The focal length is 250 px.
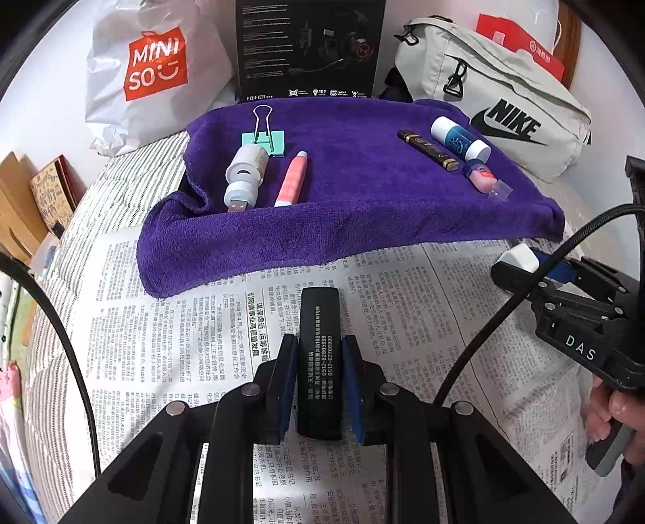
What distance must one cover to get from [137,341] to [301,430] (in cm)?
11.0

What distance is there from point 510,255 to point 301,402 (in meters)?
0.17

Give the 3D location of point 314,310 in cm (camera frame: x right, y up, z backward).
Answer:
(-0.2, -1.6, -12.5)

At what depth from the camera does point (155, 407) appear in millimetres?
100

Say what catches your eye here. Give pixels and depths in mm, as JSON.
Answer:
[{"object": "newspaper", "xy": [403, 306], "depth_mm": 141}, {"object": "black bar-shaped lighter", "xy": [319, 359], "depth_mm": 112}, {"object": "dark slim box", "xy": [427, 150], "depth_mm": 223}, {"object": "purple towel", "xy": [343, 210], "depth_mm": 130}, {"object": "pink tube", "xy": [292, 179], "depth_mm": 168}]

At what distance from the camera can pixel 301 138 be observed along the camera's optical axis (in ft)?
0.76

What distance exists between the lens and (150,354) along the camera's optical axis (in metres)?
0.12

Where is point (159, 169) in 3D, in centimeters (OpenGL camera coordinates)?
(-18.1, 12.6, -21.7)

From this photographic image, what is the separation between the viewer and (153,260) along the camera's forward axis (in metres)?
0.12

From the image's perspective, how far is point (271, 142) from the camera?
202 mm

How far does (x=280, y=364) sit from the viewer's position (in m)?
0.10

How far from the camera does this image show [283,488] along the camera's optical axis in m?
0.08

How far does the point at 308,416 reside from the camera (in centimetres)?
10.0

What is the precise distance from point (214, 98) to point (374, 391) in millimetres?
385

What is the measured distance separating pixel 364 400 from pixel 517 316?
0.476ft

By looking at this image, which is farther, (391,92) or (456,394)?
(391,92)

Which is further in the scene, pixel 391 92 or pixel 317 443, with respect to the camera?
pixel 391 92
